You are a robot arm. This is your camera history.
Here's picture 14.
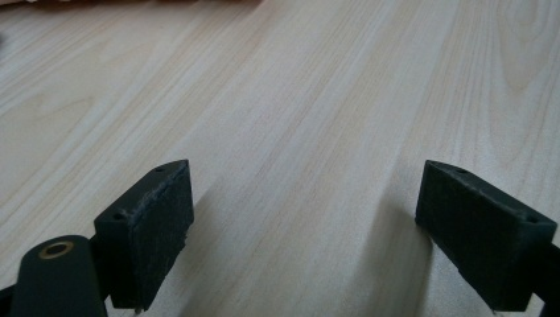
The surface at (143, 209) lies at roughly 6 cm from the camera.
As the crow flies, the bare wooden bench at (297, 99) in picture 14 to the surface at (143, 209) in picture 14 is 8 cm.
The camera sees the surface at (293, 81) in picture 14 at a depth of 13 cm.
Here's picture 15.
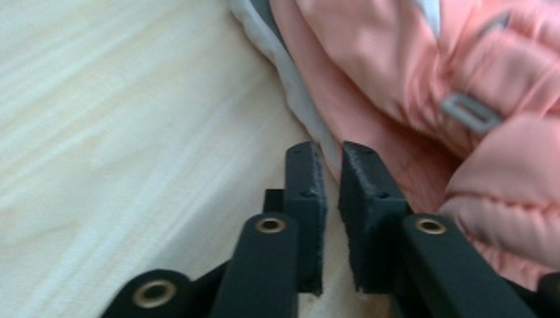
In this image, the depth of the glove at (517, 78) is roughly 9 cm.
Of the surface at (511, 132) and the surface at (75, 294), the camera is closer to the surface at (511, 132).
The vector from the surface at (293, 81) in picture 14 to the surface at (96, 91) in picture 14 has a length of 9 cm.
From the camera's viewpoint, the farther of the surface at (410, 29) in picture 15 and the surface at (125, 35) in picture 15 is the surface at (125, 35) in picture 15.
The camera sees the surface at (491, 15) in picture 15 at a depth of 11 cm.
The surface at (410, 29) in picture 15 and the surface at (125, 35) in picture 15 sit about 14 cm from each other.
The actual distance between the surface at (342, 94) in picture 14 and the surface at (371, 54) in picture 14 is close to 3 cm.
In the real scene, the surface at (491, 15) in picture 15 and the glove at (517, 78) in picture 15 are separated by 4 cm, point to point.
